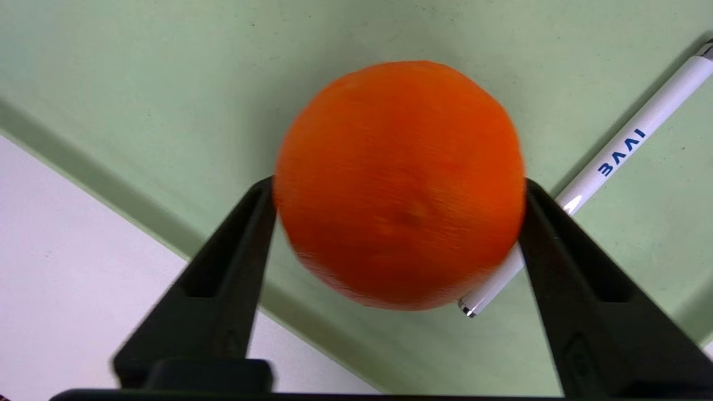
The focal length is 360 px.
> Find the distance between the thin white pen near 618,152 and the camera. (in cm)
around 13.5 cm
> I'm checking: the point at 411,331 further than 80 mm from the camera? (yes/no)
yes
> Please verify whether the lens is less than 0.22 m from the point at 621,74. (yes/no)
yes
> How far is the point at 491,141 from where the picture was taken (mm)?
around 83 mm
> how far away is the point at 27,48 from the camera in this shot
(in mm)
around 153 mm
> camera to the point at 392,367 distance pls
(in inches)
around 6.7 in
